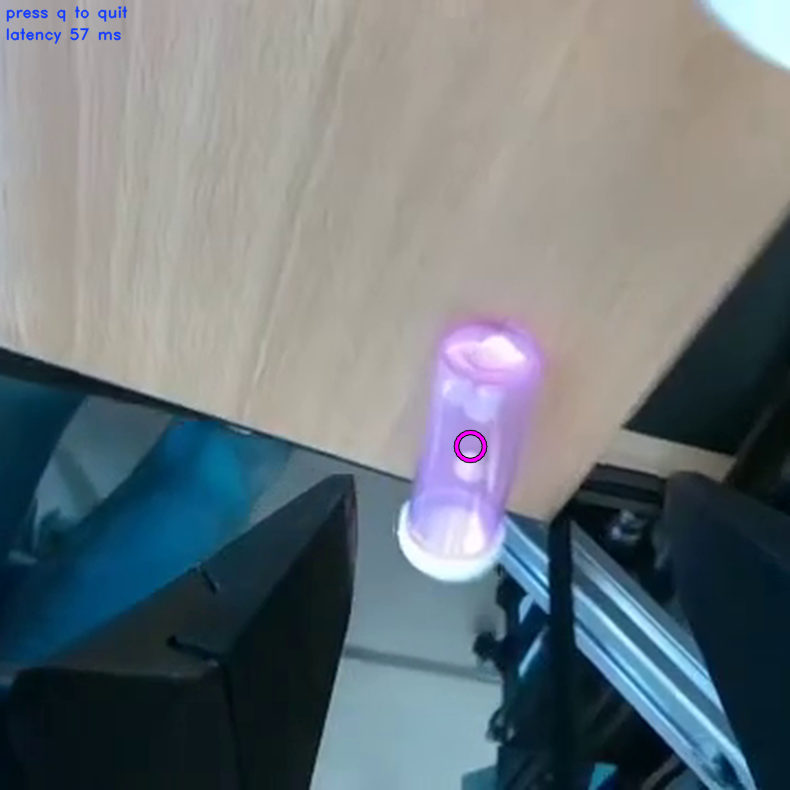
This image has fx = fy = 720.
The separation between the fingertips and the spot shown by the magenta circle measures 0.06m.
